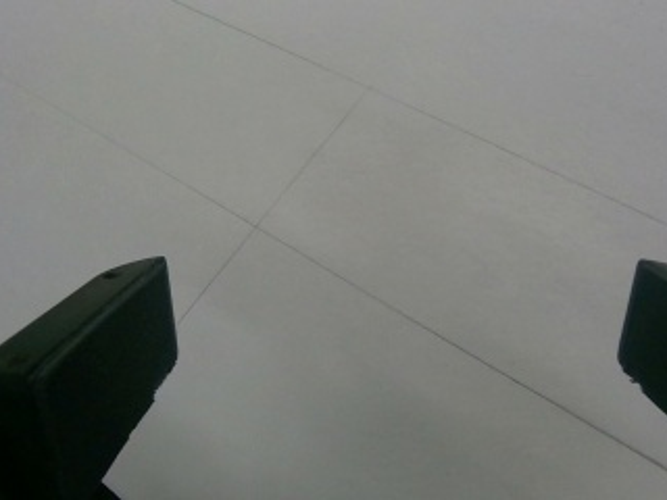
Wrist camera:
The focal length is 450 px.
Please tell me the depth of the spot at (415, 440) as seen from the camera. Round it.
I'd say 16 cm.
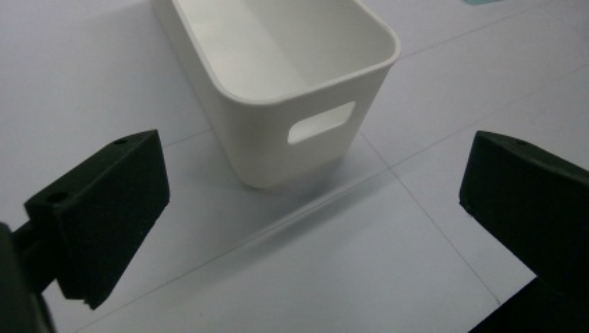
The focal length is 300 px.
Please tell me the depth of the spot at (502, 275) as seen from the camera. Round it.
I'd say 19 cm.
